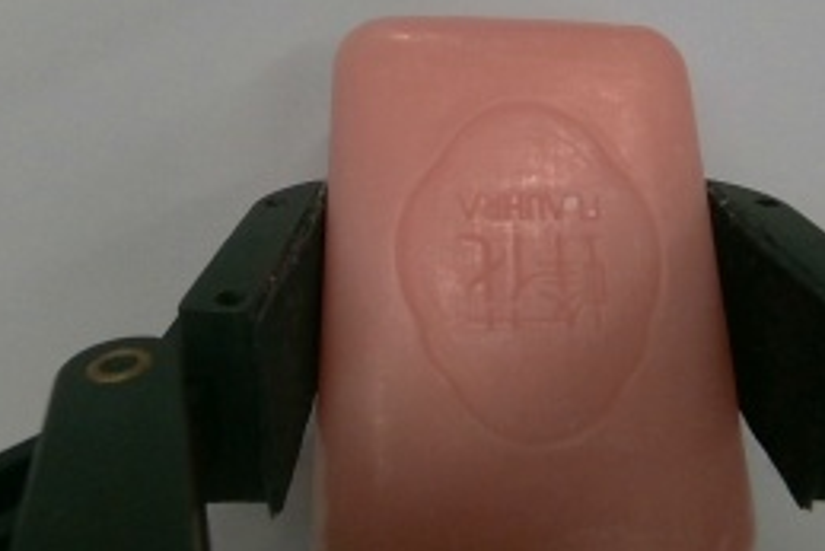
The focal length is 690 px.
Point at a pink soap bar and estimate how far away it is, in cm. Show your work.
Position in the image: (530, 450)
Edges: (326, 297), (718, 297)
Span in pixels = 718 - 326 = 392 px
True span: about 4.8 cm
Depth = focal length * true span / span in pixels = 690 * 4.8 / 392 = 8.4 cm
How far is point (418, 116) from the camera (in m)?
0.088
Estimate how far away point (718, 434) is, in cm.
8.1
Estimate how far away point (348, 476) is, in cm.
7.7
